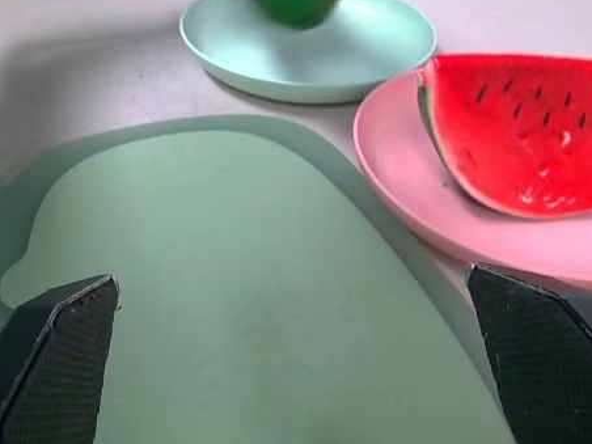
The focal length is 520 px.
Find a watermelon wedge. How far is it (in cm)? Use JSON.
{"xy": [542, 135], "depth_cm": 25.4}
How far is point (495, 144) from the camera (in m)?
0.255
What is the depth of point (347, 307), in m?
0.230
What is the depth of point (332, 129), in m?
0.324
